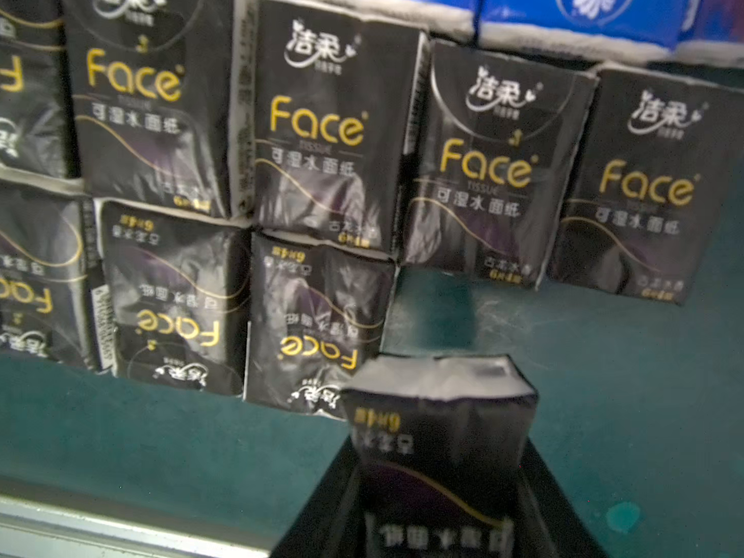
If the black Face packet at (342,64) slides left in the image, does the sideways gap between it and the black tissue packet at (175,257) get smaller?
yes
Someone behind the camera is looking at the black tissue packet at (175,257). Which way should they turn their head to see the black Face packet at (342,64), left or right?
right
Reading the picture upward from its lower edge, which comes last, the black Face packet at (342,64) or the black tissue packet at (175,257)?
the black Face packet
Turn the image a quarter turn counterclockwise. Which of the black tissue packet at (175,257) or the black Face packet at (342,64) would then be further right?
the black tissue packet
